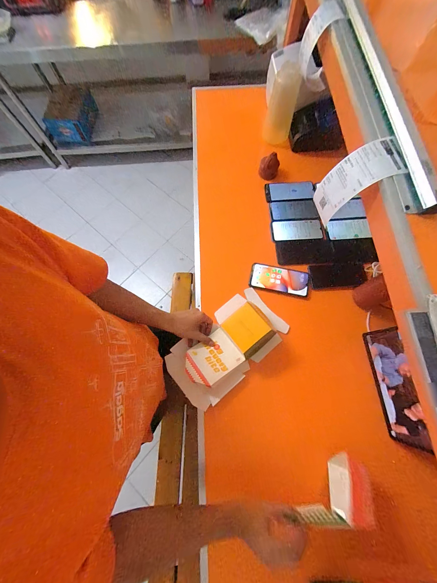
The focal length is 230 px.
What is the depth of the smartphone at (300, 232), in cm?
72.4
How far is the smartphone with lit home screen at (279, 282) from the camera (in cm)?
67.9
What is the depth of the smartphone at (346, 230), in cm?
72.4
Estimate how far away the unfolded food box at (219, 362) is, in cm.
57.8
